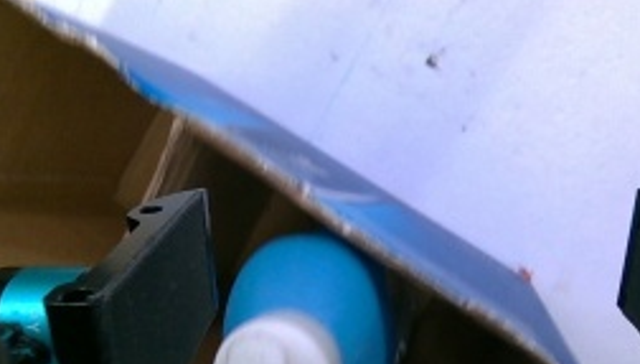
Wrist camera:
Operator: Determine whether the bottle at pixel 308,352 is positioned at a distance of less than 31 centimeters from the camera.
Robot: Yes.
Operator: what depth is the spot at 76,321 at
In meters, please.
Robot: 0.070 meters.
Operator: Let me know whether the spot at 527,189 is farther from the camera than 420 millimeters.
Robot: No.
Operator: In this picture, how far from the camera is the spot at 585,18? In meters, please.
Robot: 0.298 meters.
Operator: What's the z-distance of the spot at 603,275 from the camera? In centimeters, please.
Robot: 29.7 centimeters.
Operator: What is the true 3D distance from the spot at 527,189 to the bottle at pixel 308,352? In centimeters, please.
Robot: 21.2 centimeters.
